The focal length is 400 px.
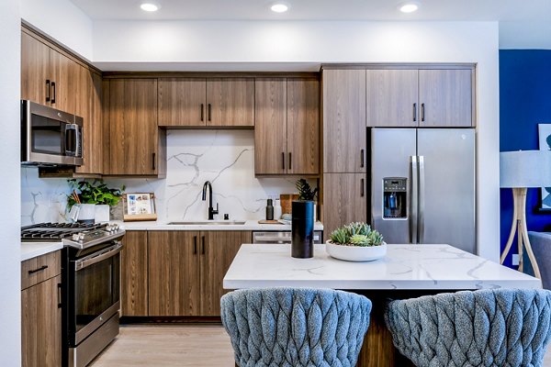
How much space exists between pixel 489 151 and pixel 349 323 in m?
2.79

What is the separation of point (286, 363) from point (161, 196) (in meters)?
3.09

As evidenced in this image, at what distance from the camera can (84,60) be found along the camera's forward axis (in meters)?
3.35

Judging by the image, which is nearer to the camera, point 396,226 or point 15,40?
point 15,40

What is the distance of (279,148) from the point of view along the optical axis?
3.77 metres

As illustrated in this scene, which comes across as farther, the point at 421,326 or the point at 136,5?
the point at 136,5

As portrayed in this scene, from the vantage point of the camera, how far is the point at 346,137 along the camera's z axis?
352 centimetres

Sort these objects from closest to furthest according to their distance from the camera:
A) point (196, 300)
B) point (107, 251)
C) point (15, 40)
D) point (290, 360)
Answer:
1. point (290, 360)
2. point (15, 40)
3. point (107, 251)
4. point (196, 300)

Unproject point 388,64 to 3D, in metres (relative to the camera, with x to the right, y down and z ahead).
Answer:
(0.99, -1.04, 3.50)

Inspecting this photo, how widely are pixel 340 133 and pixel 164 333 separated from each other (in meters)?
2.28

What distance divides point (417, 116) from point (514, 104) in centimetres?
147

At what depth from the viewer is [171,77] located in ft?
12.3

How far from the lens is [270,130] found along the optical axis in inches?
148

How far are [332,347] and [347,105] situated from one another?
101 inches

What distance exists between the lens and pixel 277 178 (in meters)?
4.10

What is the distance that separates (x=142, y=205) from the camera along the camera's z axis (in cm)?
392

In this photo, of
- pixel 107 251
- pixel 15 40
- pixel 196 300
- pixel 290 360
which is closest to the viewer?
pixel 290 360

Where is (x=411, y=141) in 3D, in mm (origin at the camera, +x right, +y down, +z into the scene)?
(1177, -360, 3451)

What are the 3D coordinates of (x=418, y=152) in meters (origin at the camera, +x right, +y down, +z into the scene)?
(1.23, -0.27, 3.45)

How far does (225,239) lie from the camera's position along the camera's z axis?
3531 millimetres

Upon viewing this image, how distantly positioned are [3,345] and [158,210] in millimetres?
2349

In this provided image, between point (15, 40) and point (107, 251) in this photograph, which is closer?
point (15, 40)

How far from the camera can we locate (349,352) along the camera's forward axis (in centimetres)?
136
